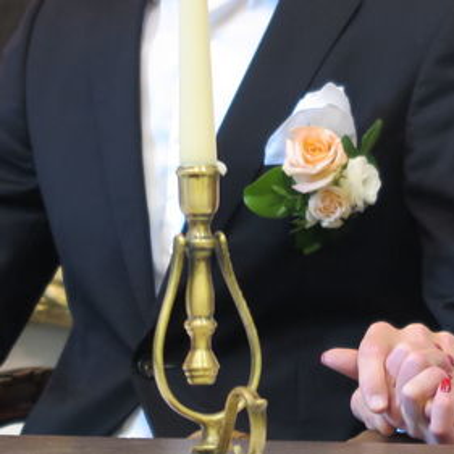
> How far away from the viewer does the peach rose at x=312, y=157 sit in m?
It's roughly 2.10 m from the lens.
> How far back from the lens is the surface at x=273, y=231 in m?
Somewhere near 2.18 m.
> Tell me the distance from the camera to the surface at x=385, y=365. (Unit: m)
Somewhere near 1.63 m.
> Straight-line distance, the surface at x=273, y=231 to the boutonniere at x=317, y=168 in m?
Approximately 0.11 m.
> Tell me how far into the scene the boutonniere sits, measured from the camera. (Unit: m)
Roughly 2.09 m from the viewpoint.
